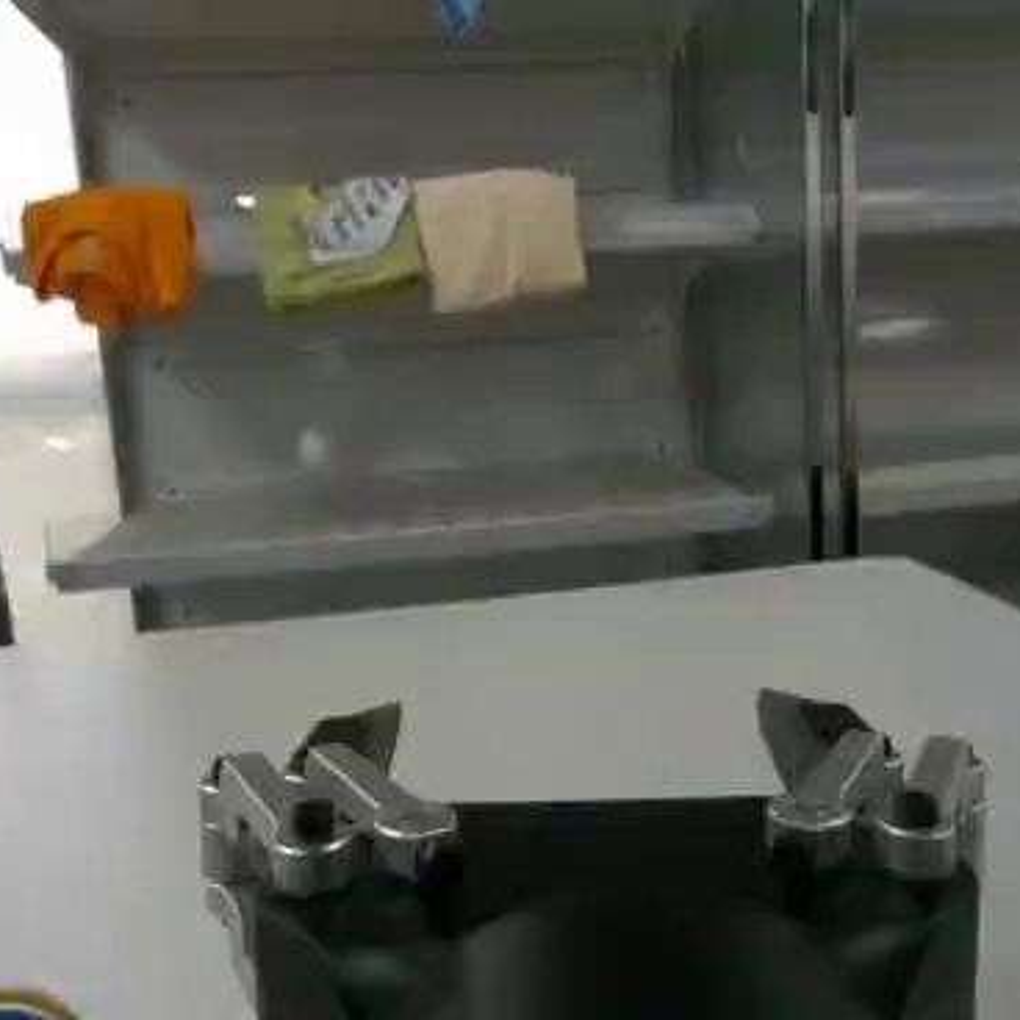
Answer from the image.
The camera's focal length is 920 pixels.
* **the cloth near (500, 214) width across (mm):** 186
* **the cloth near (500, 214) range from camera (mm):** 1095
